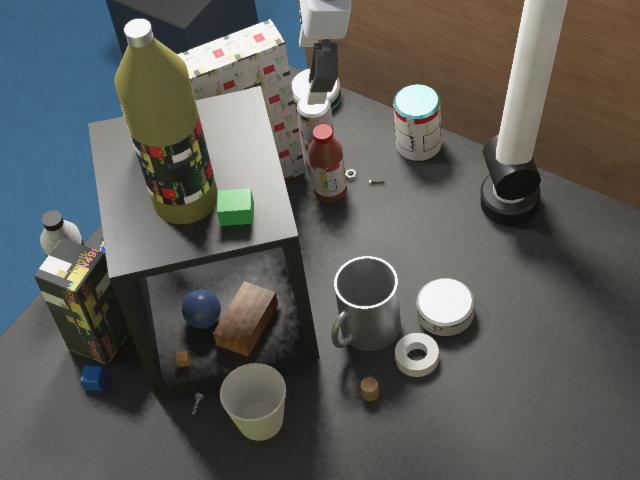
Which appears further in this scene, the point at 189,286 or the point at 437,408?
the point at 189,286

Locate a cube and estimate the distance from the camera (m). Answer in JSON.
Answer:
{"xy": [93, 378], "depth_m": 1.887}

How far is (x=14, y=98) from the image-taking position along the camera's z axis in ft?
11.864

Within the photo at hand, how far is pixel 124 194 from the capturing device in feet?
5.679

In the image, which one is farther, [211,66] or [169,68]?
[211,66]

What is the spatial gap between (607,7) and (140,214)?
30.87 inches

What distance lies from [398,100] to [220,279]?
400 mm

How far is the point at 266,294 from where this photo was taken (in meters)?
1.922

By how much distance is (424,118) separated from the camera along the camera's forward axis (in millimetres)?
2026

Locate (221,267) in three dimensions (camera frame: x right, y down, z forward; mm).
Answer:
(-153, 43, 2000)

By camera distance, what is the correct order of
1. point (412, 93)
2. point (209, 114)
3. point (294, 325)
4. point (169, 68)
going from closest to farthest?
point (169, 68), point (209, 114), point (294, 325), point (412, 93)

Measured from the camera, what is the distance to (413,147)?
2082 mm

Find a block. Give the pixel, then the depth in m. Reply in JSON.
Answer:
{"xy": [246, 318], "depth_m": 1.899}

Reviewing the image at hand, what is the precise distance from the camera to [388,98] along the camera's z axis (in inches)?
96.22

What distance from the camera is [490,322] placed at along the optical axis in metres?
1.914

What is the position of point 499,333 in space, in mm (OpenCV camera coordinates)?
(264, 138, 1902)

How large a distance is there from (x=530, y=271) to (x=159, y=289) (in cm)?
56.8

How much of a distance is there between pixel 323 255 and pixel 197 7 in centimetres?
148.4

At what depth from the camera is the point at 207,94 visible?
1893 millimetres
